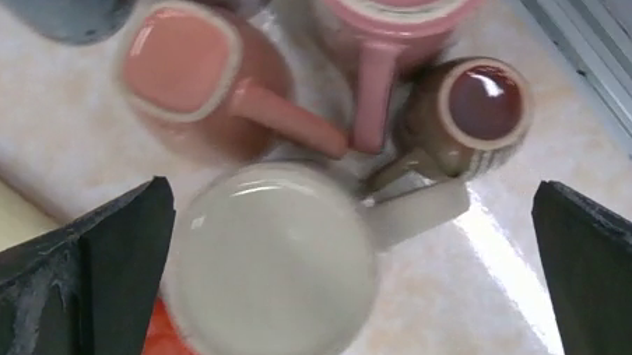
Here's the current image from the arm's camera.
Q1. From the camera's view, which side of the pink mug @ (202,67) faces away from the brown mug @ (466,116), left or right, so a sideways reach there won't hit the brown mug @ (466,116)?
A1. left

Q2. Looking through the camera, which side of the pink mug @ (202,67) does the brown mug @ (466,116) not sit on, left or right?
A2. left

